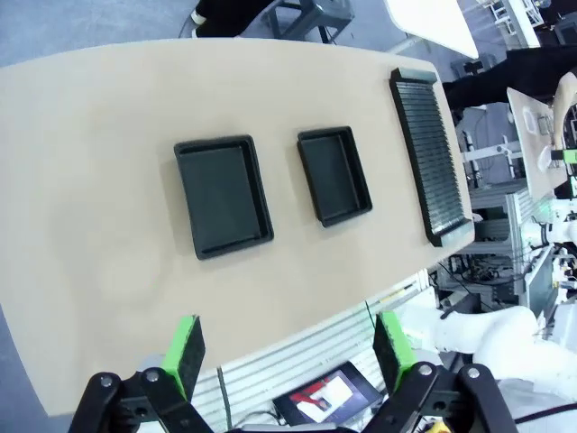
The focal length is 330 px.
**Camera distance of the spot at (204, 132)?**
53.5 cm

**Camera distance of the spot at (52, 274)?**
39.9 cm

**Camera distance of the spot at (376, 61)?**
76.4 cm

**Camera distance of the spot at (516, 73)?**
148.3 cm

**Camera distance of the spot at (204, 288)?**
52.2 cm

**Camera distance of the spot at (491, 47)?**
322.2 cm

